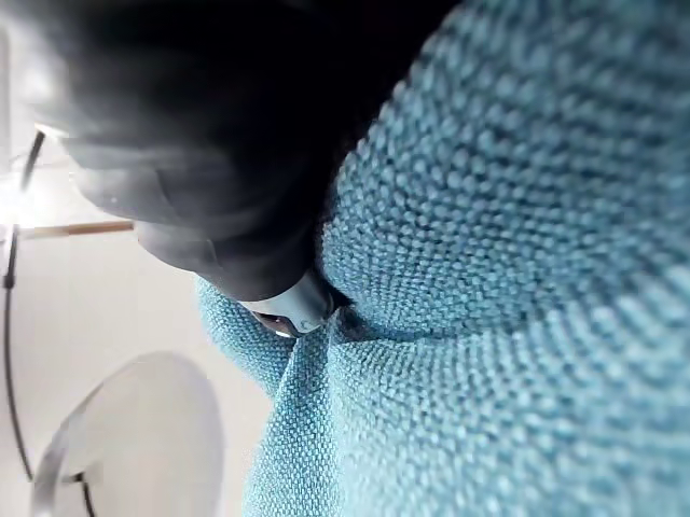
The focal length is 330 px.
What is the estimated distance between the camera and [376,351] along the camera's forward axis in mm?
75

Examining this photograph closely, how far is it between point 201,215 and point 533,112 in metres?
0.053

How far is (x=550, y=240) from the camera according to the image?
0.164 ft

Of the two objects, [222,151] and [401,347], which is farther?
[401,347]

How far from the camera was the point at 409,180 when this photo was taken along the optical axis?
5.1cm

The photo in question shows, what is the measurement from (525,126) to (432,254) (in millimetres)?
23

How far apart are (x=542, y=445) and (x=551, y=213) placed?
0.121 ft

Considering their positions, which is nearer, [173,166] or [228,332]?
[173,166]

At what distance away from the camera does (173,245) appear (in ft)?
0.219

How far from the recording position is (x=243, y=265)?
6.7 cm

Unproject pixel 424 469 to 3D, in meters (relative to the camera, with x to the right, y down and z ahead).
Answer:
(0.016, 0.037, 0.061)

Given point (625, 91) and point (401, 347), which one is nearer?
point (625, 91)

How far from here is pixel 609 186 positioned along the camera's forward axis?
0.045 metres

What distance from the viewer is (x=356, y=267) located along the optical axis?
0.066 meters

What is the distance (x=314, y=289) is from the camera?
78 millimetres

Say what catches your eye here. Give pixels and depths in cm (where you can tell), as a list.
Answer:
- cushion (516, 323): 5.8 cm
- round desk (141, 432)

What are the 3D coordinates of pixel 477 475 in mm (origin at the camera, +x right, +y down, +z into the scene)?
(25, 36, 57)

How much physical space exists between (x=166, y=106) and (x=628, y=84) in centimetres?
5.9
